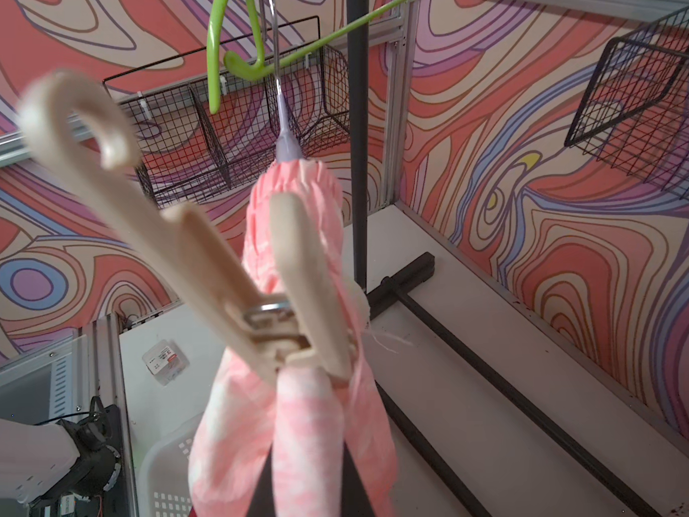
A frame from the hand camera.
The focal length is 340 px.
Compared with the spot at pixel column 449, row 63, is the spot at pixel column 353, row 476 closer to the camera?
(A) No
(B) Yes
B
Find the real distance, not the image one, between the spot at pixel column 353, row 476 and the spot at pixel column 422, row 283.
(A) 129.3 cm
(B) 66.3 cm
(C) 17.4 cm
(D) 34.0 cm
B
What's the depth of the spot at pixel column 422, row 283 in this frame?
(A) 72.1 cm
(B) 133.4 cm
A
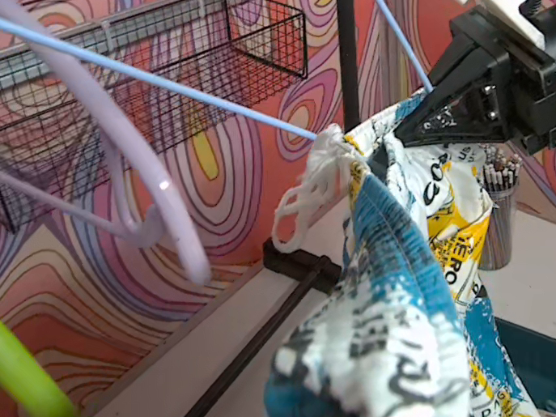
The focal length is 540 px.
Compared with the spot at pixel column 385, row 140, is the spot at pixel column 234, row 124 closer to the camera?
(A) Yes
(B) No
B
Find the real distance, not the image one, between the spot at pixel column 165, row 297 and the spot at pixel column 234, row 124.
(A) 9.6 cm
(B) 13.4 cm
(C) 18.8 cm
(D) 26.4 cm
D
What's the depth of the spot at pixel column 536, row 365 in this frame?
(A) 123.5 cm
(B) 368.4 cm
(C) 71.5 cm
(D) 213.3 cm
C
